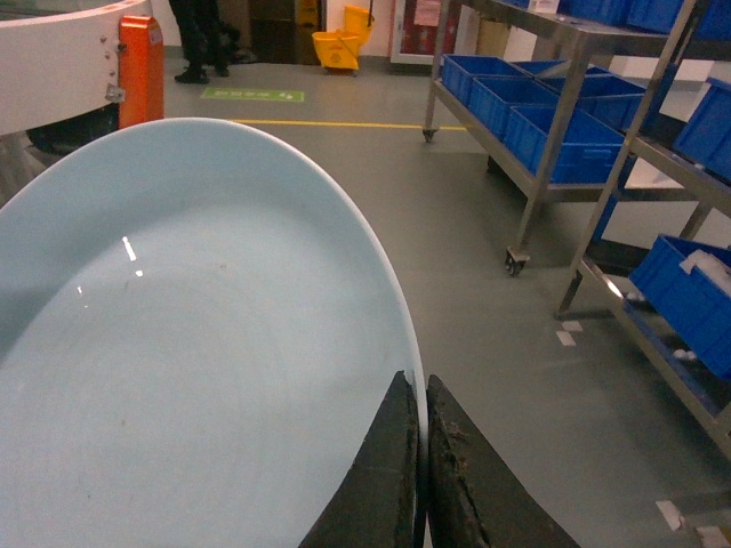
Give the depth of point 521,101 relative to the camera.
About 237 centimeters.
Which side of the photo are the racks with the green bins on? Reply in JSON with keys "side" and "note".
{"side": "right", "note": "the bins on the racks are blue, not green"}
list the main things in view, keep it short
whitish rounded object, dark gripper part, metal racks, blue bins, yellow mop bucket, person's legs, grey floor
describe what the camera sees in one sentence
A large, smooth, whitish rounded object fills the left foreground, with a grey floor, metal racks of blue bins and a person's legs in the background.
